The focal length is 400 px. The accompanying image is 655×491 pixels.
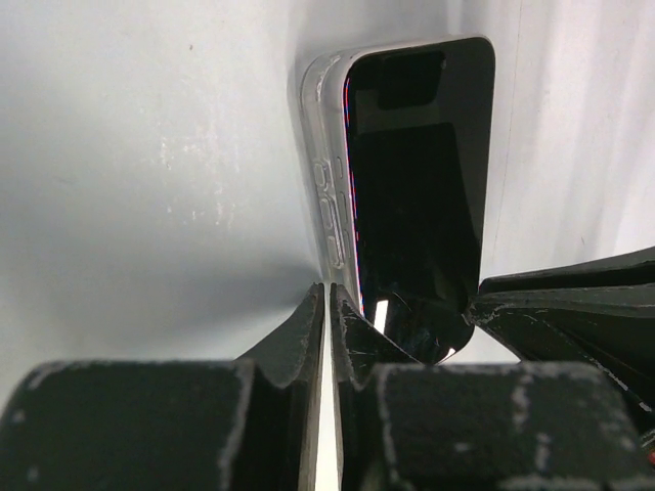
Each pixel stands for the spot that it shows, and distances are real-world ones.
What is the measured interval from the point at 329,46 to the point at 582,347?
14.6cm

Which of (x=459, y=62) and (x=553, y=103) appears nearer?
(x=459, y=62)

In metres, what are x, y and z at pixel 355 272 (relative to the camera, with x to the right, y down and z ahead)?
(0.010, 0.010, 0.141)

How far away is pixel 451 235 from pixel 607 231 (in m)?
0.274

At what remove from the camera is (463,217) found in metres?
0.170

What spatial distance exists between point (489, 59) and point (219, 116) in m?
0.107

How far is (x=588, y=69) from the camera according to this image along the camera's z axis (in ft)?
0.812

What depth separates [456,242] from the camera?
17.1 cm

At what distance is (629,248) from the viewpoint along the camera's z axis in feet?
1.369

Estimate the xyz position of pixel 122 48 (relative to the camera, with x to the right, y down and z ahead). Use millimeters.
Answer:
(-48, -46, 94)

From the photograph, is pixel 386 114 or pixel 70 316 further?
pixel 386 114

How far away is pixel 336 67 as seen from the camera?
0.118 meters

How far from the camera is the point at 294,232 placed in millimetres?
136

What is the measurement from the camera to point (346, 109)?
0.119m

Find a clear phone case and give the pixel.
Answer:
(320,153)

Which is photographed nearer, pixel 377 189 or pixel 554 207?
pixel 377 189

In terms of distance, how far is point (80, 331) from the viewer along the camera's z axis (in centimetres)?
10.2

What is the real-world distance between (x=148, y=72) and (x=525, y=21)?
0.181m
